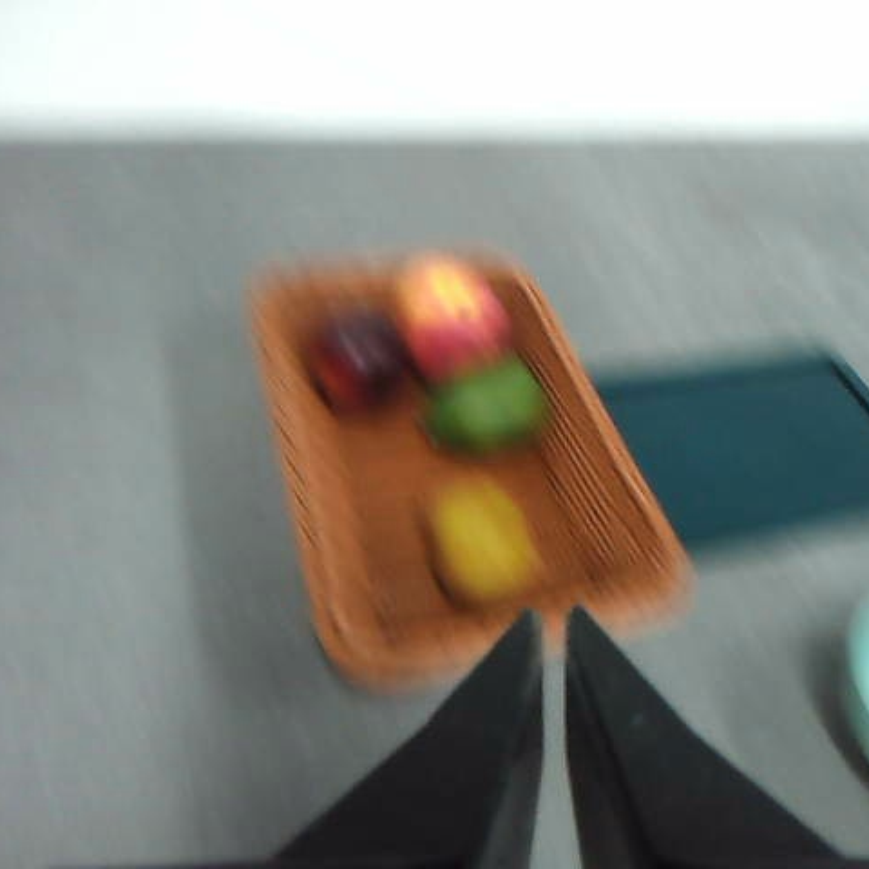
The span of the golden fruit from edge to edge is 52 millimetres.
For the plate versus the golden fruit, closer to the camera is the golden fruit.
